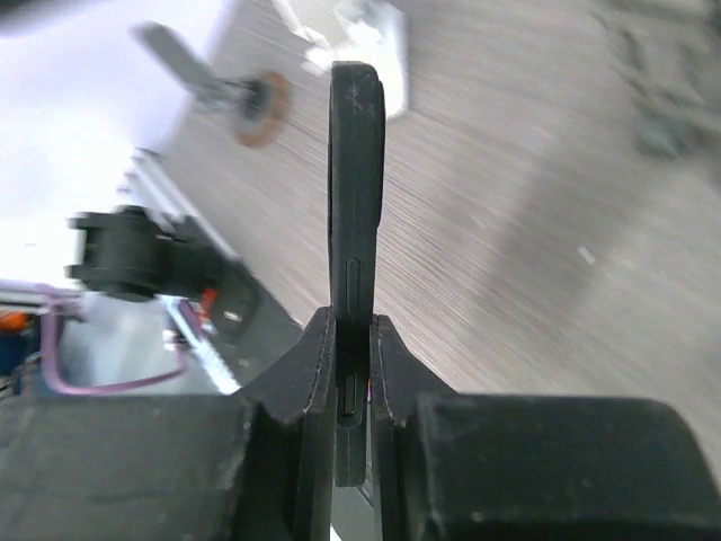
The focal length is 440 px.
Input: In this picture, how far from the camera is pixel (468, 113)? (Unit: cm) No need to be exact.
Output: About 36 centimetres.
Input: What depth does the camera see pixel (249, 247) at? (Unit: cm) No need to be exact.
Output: It's 50 centimetres away.
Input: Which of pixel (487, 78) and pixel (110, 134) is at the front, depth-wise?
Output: It's pixel (487, 78).
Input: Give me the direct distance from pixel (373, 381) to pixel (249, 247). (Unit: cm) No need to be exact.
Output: That's roughly 44 centimetres.
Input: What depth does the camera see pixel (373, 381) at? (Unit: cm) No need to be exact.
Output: The camera is 9 centimetres from pixel (373, 381).
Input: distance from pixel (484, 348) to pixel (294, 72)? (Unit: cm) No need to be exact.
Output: 38 centimetres
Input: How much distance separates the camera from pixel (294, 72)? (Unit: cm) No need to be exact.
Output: Estimated at 50 centimetres.
